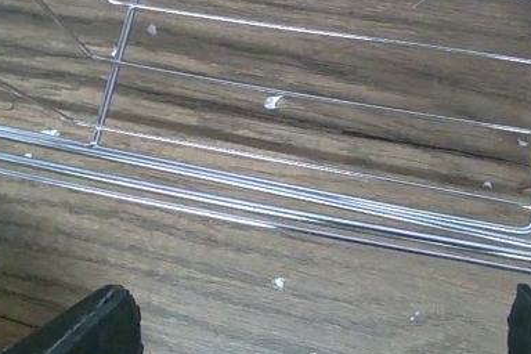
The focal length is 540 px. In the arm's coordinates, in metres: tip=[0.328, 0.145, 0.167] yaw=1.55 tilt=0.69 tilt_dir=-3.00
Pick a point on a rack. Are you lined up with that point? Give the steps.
Rack: at (300, 32)
Going straight down, the gripper lands at: (367, 285)
Error right in the picture ≈ -0.032 m
Error up in the picture ≈ 0.122 m
Picture right, in the arm's axes = (cos(yaw), sin(yaw)) = (cos(1.55), sin(1.55)) = (0.021, 1.000)
Picture up, in the arm's axes = (-sin(yaw), cos(yaw)) = (-1.000, 0.021)
Move = error right * picture right + error up * picture up = -0.032 * (0.021, 1.000) + 0.122 * (-1.000, 0.021) = (-0.123, -0.029) m
New position = tip + move = (0.328, 0.145) + (-0.123, -0.029) = (0.205, 0.116) m
Distance to move = sqrt((-0.123)^2 + (-0.029)^2) = 0.126 m
Lined up (within 0.02 m)? 0.126 >= 0.02, so no
